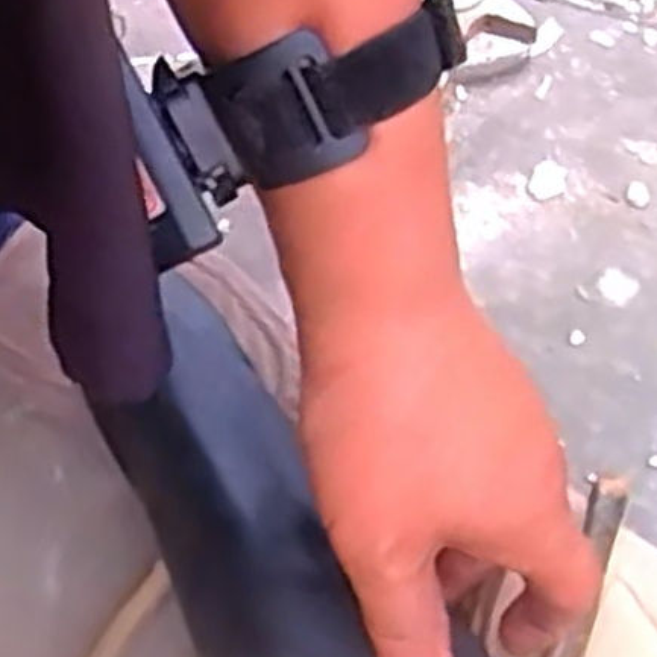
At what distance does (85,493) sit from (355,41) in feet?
1.000

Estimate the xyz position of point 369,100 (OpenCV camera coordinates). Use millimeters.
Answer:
(11, -59, 294)

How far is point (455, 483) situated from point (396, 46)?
0.407 feet

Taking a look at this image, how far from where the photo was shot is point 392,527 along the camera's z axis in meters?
0.335

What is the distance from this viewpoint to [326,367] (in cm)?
33.0

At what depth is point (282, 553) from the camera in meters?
0.411

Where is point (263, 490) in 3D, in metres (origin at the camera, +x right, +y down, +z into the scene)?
(-0.022, 0.057, 0.424)

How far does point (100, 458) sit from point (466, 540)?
24.4 centimetres

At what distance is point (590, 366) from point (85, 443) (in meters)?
0.230

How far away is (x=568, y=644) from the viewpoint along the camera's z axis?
40.5 cm

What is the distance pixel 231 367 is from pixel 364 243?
6.11 inches

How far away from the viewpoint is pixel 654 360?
20.06 inches

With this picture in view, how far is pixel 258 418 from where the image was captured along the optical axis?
1.436ft

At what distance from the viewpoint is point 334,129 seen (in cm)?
29.6

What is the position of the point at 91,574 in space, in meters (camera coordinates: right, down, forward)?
(-0.097, 0.101, 0.510)

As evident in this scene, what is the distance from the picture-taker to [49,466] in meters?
0.541

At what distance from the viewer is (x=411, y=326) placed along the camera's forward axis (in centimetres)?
31.7

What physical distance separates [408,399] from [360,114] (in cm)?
8.1
